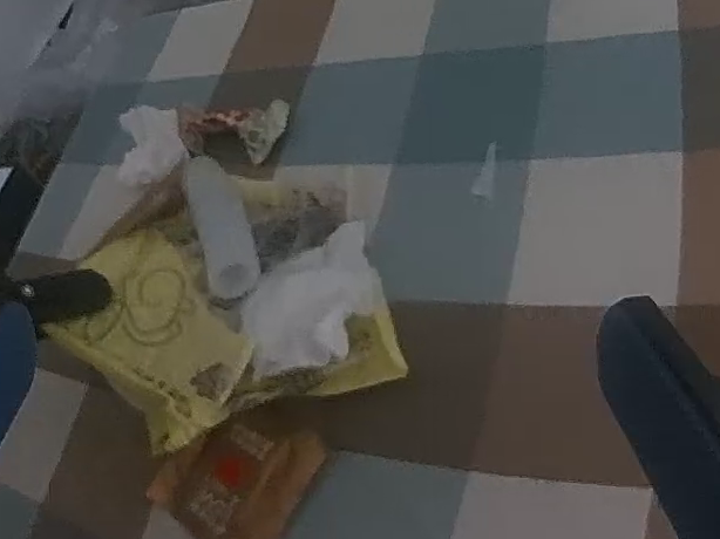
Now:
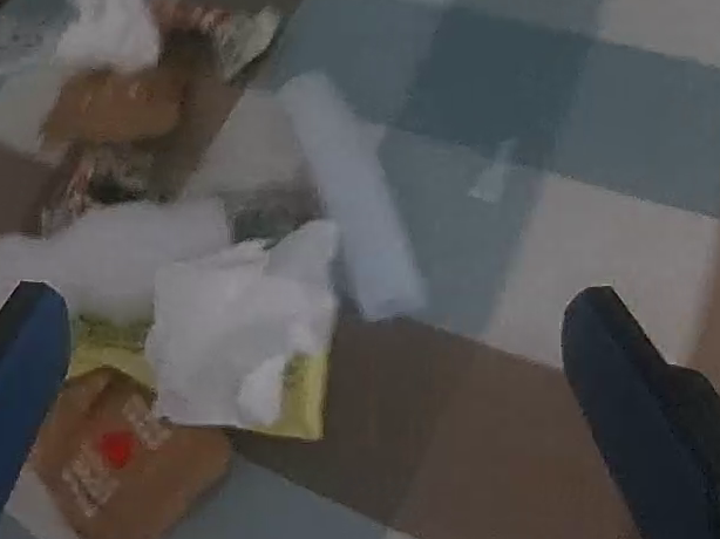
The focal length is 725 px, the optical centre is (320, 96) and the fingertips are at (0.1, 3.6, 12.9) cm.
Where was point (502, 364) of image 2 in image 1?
[527, 316]
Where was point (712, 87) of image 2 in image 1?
[657, 49]
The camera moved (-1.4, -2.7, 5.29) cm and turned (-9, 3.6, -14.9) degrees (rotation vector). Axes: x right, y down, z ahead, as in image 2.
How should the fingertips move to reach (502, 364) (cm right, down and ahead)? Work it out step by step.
Match in image 1: (527, 316)
Lens distortion: significant, but it mostly cancels in the depth
Without the rotation = (527, 316) rotated by (9, -3.6, 14.9) degrees = (426, 233)
Disparity in y = 233 − 364 = -131 px
Pixels from centre = 233 − 96 = 137 px
Depth = (focal length × move down − pixels from centre × move ahead) / disparity = (725 × (-2.7) − 137 × 5.29) / (-131) = (-1957.5 − 724.73) / (-131) = -2682.23 / (-131) = 20.5 cm
Right of the camera ≈ 5.5 cm
Down from the camera ≈ 8.2 cm
Offset = (right, down, depth) − fingertips = (5.5, 8.2, 20.5) − (0.1, 3.6, 12.9) = (5.4, 4.6, 7.6) cm
Between the fingers? no
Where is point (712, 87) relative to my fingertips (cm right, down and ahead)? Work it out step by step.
Match in image 1: (657, 49)
Lens distortion: too large to triangulate
Estimated depth ≈ 23.8 cm
Right of the camera ≈ 14.4 cm
Down from the camera ≈ -0.3 cm
Offset = (right, down, depth) − fingertips = (14.4, -0.3, 23.8) − (0.1, 3.6, 12.9) = (14.3, -3.9, 10.9) cm
Between the fingers? no
